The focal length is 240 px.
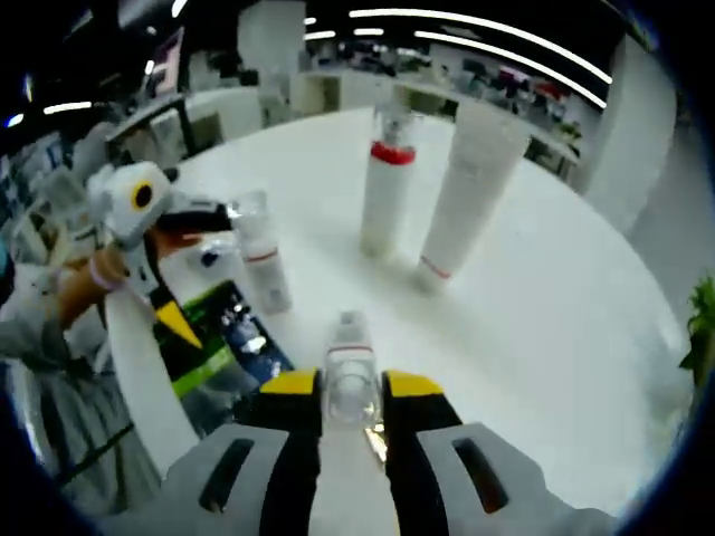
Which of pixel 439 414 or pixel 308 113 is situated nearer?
pixel 439 414

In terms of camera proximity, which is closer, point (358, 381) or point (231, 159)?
point (358, 381)

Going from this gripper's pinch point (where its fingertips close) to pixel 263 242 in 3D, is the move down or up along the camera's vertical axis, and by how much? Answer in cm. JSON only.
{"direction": "up", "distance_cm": 7.3}

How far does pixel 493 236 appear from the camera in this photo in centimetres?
32.5

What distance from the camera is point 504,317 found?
0.233 meters

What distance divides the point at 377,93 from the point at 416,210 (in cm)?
263.2

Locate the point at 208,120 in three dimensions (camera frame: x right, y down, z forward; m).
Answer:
(-1.130, -1.152, 1.328)

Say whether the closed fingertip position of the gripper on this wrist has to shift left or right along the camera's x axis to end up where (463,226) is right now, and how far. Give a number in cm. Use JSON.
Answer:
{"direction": "right", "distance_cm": 7.9}

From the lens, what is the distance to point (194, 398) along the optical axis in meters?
0.156

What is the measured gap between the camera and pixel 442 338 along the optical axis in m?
0.218

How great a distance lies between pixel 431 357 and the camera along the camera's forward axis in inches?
8.07

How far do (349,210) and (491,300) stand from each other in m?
0.228

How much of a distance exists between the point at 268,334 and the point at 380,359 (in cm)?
10.6

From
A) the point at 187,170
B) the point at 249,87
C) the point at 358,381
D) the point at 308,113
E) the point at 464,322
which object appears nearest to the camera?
the point at 358,381

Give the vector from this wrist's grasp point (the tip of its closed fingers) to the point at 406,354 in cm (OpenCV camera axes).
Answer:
(3.8, 2.6, 7.9)

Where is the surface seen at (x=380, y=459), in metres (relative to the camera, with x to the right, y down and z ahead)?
(0.022, 0.155, 0.145)

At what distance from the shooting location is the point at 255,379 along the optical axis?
0.177 meters

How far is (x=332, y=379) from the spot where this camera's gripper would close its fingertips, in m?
0.027

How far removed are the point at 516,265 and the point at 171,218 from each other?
456 millimetres

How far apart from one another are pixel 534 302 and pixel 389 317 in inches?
8.18

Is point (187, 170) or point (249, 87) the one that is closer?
point (187, 170)

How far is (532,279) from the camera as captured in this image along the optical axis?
0.894ft

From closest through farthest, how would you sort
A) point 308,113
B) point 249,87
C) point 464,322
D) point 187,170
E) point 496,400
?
point 496,400 < point 464,322 < point 187,170 < point 249,87 < point 308,113

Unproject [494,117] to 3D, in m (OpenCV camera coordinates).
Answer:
(0.096, -0.103, 0.117)

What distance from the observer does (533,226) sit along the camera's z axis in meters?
0.361

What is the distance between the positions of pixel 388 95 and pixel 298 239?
2664 mm

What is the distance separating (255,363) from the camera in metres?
0.187
